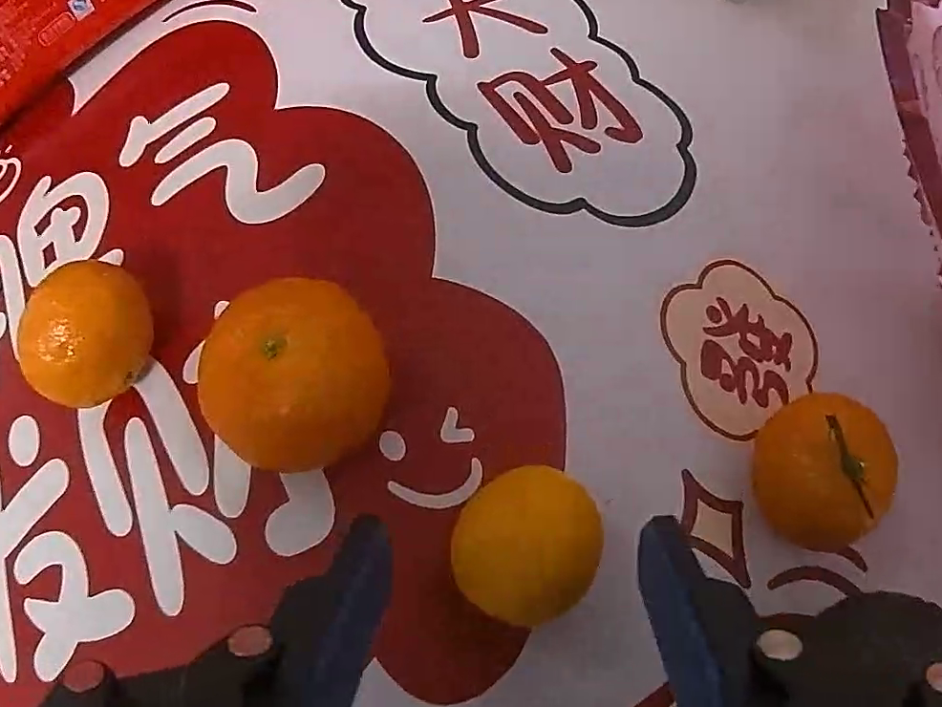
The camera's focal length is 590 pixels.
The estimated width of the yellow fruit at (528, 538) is 3.4 cm.
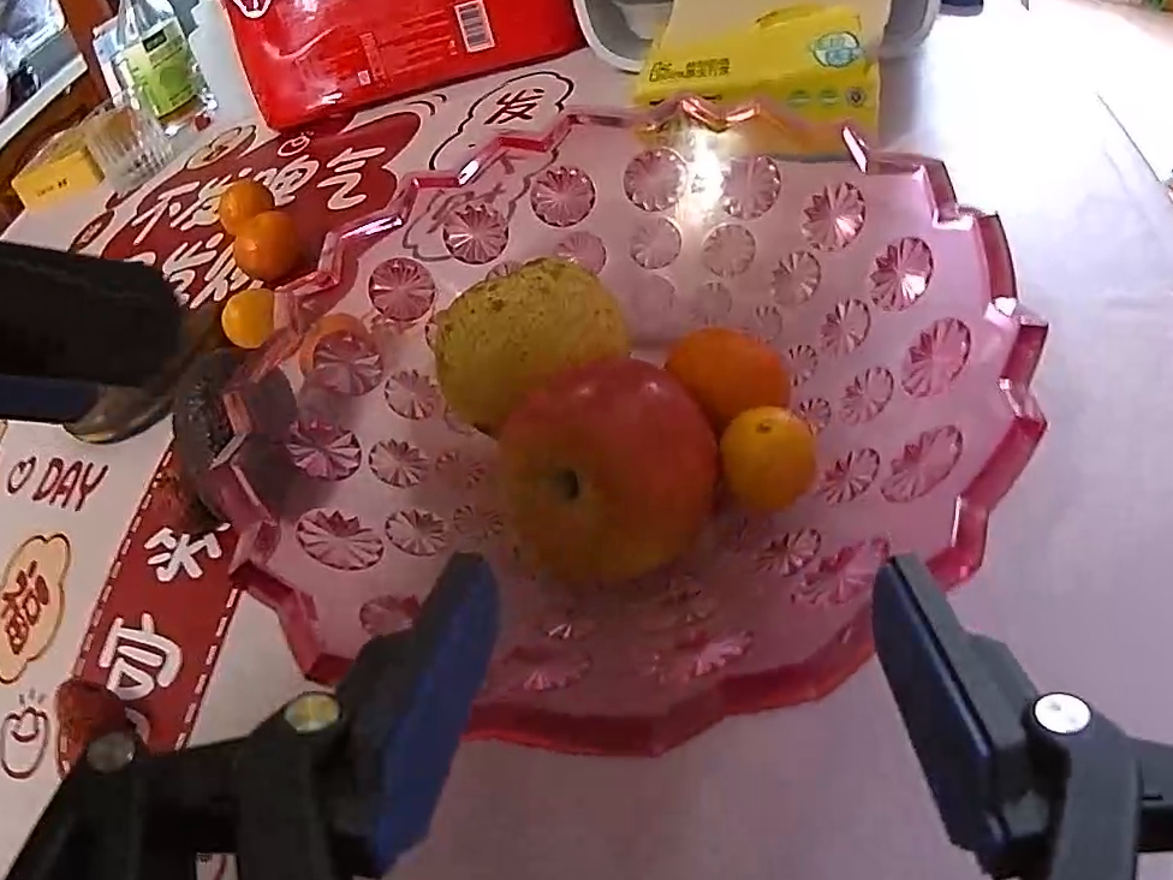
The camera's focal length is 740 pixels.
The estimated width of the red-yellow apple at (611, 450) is 6.8 cm.
